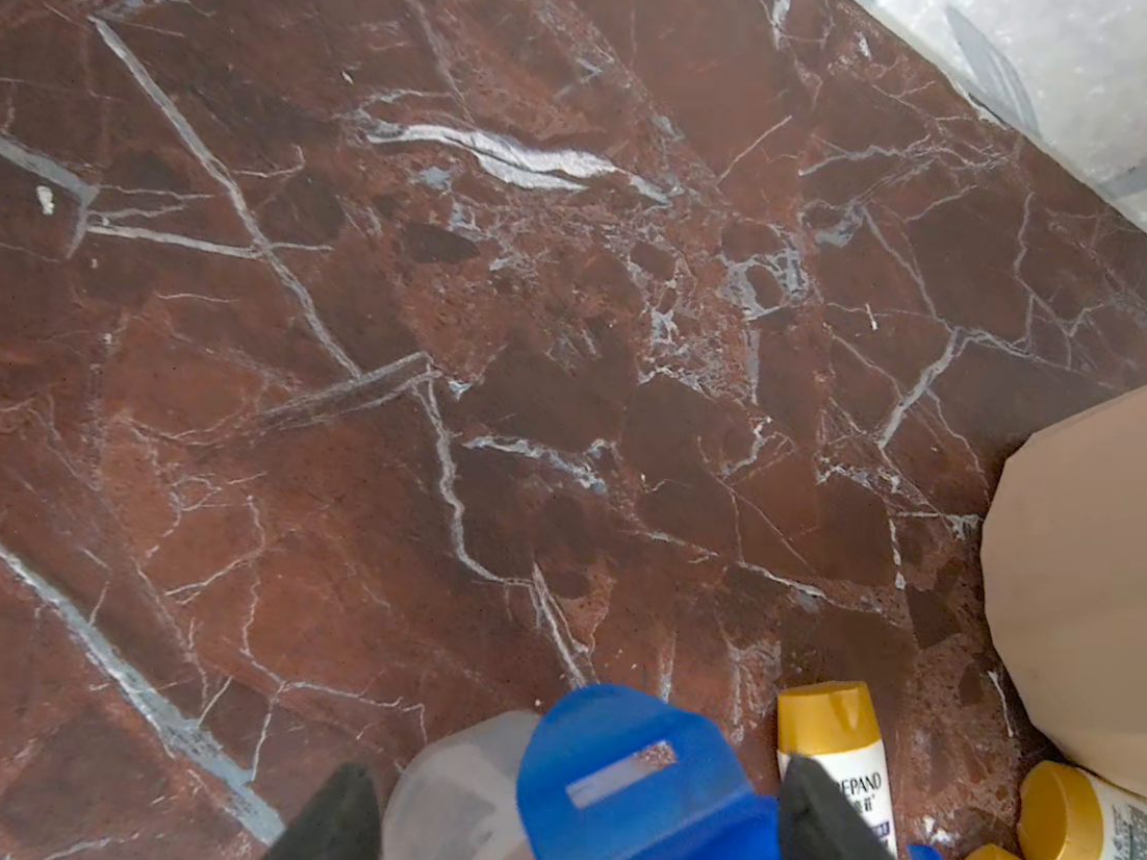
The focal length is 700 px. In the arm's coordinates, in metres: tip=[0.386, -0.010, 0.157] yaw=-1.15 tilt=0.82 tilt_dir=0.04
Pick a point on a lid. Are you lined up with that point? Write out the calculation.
Lid: at (1062, 827)
Spot straight below the gripper: (407, 691)
Offset right in the image ≈ 0.260 m
Offset up in the image ≈ -0.056 m
Image right, in the arm's axes = (cos(yaw), sin(yaw)) = (cos(-1.15), sin(-1.15)) = (0.408, -0.913)
Image up, in the arm's axes = (-sin(yaw), cos(yaw)) = (0.913, 0.408)
Move = offset right × image right + offset up × image up = 0.260 × (0.408, -0.913) + (-0.056) × (0.913, 0.408) = (0.055, -0.260) m
Target = tip + move = (0.386, -0.010) + (0.055, -0.260) = (0.441, -0.270) m
Length of the move = √(0.055² + (-0.260)²) = 0.266 m
Lined up (within 0.02 m)? 0.266 ≥ 0.02, so no
